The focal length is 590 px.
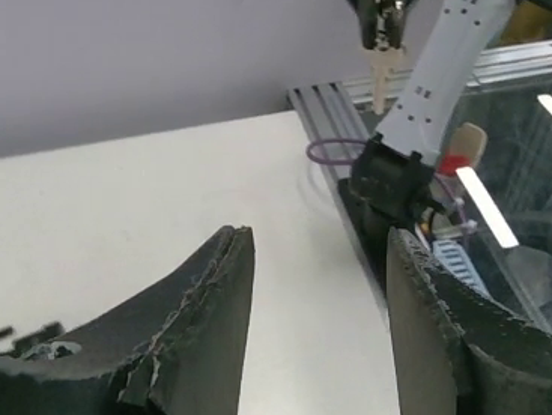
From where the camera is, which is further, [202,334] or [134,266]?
[134,266]

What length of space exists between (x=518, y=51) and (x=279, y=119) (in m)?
0.45

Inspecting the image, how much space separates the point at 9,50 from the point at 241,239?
742 mm

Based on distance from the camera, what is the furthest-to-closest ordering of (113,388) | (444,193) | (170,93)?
(170,93) → (444,193) → (113,388)

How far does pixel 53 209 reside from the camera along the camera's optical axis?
2.509 ft

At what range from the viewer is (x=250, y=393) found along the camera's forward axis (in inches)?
23.63

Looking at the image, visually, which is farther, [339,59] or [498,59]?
[498,59]

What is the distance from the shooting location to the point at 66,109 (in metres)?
0.84

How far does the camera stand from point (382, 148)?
2.015ft

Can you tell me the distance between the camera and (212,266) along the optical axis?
4.46 inches

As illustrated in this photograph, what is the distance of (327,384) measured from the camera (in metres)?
0.60

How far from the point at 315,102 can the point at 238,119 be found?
0.12m

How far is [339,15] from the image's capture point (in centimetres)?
84.0

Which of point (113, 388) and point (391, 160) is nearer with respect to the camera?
point (113, 388)

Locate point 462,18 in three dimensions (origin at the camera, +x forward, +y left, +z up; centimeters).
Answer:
(55.0, -18.1, 18.3)

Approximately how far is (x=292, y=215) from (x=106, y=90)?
325 mm

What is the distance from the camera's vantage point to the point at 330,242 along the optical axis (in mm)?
721

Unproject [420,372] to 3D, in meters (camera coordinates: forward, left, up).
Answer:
(0.092, -0.022, -0.026)

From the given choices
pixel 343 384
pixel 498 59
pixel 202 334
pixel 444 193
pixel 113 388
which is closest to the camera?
pixel 113 388

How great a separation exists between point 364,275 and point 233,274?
58.9 centimetres

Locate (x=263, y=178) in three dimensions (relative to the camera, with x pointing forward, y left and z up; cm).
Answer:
(79.4, 1.5, 4.0)

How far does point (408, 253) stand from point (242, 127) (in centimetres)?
75.7

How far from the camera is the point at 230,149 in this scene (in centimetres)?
83.1
